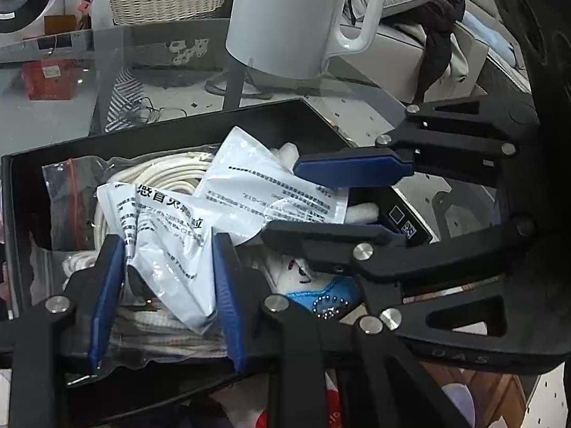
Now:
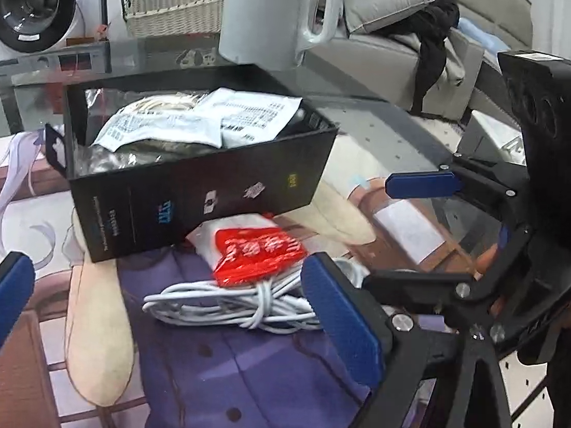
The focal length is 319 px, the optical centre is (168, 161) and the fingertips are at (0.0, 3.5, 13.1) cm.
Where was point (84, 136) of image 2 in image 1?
[48, 227]
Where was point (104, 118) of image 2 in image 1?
[77, 197]
